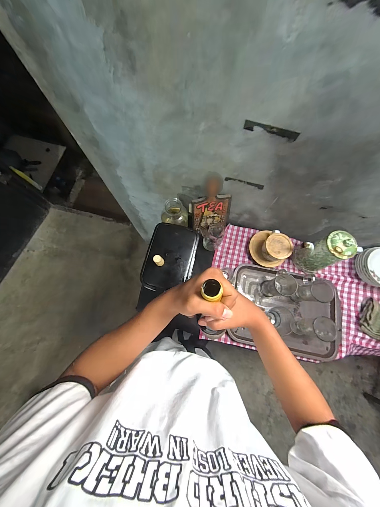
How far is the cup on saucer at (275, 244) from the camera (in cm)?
71.6
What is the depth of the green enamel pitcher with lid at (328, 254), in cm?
67.2
